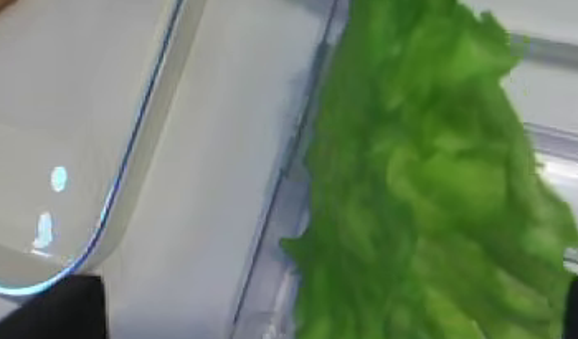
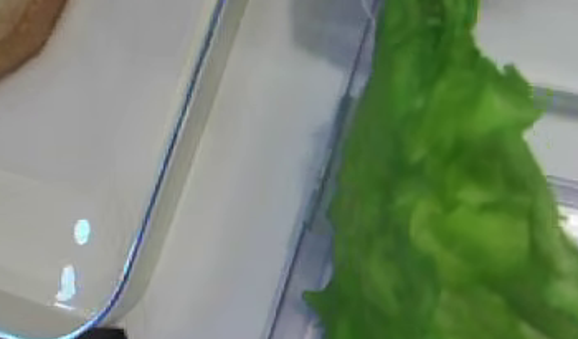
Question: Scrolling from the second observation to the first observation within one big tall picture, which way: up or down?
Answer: down

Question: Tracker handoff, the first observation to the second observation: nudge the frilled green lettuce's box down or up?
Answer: down

